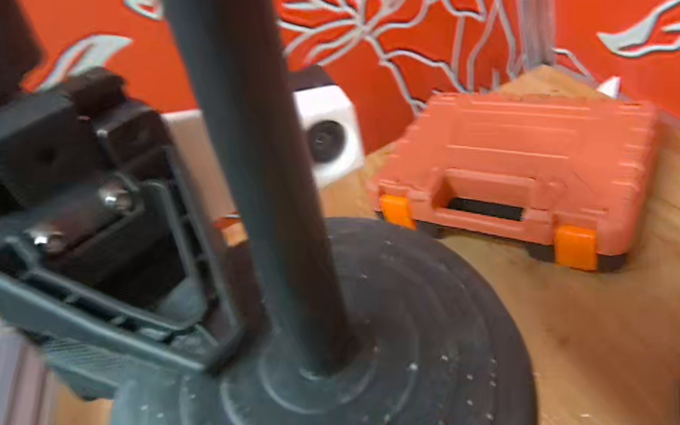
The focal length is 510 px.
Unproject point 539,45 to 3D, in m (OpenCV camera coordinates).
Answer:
(0.309, -0.241, 0.742)

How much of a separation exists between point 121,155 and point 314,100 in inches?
3.02

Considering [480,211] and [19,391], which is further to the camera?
[19,391]

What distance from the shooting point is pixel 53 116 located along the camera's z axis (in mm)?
165

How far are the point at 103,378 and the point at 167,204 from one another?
2.04 inches

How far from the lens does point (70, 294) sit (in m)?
0.149

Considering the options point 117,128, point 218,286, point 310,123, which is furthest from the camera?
point 310,123

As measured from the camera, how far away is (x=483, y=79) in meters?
0.764

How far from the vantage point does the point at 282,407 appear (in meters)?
0.123

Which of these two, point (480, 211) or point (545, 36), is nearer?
point (480, 211)

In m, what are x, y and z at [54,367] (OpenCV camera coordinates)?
(-0.090, 0.046, 0.178)

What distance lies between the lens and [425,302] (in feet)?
0.451

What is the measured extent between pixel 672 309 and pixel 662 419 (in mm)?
93

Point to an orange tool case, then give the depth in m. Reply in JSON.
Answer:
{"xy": [520, 173], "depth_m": 0.477}

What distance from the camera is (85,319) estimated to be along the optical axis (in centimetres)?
14.3

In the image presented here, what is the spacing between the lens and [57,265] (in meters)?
0.159

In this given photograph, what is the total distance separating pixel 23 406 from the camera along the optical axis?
0.567 meters

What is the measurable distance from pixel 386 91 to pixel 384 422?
0.644 m
